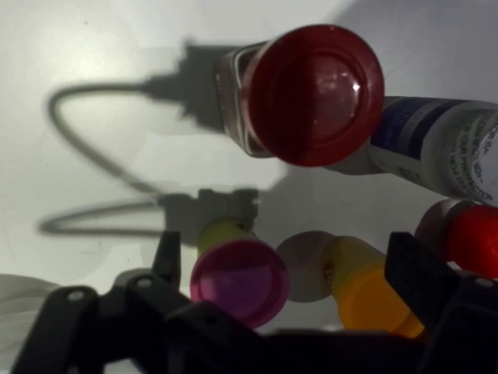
Q1. Planning a pinch grasp on the red cap near column 312, row 92: how wide is it? Measure in inches. Digits only.
A1. 1.7

Q2. So how far away from us is the red cap near column 312, row 92 in this picture? Measure in inches. Digits only.
A2. 4.7

